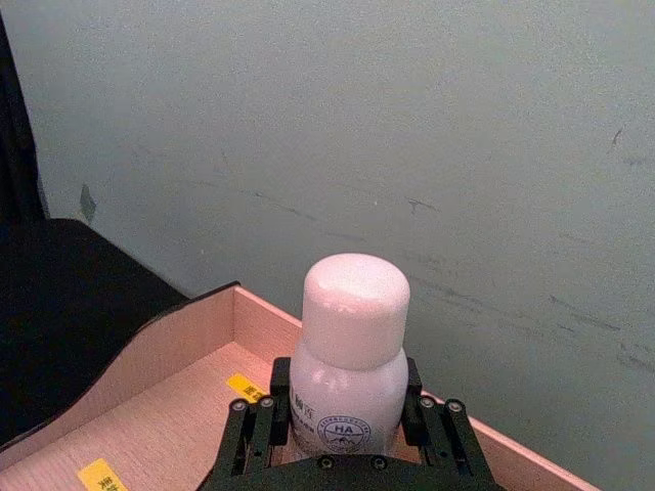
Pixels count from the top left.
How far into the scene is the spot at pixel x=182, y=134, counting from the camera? 0.464 metres, roughly.
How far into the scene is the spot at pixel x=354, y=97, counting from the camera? 0.307 metres, roughly.
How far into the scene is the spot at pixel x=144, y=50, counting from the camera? 0.465 metres, roughly.
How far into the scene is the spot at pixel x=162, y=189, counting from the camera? 0.528 metres, roughly.
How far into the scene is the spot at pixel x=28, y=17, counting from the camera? 0.641 metres, roughly.
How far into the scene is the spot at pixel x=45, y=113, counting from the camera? 0.710 metres, roughly.
